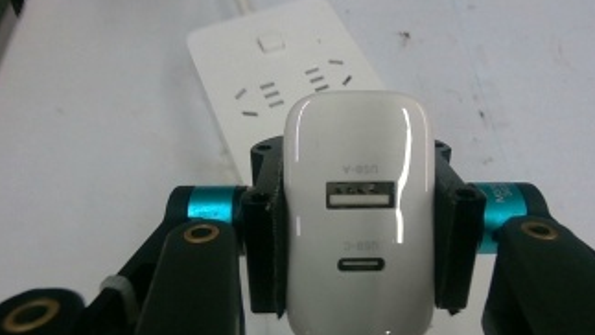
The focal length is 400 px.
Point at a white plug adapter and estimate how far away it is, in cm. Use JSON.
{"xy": [360, 140], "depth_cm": 9.0}
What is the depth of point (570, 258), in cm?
6.7
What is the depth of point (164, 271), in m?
0.065
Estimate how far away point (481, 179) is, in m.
0.219
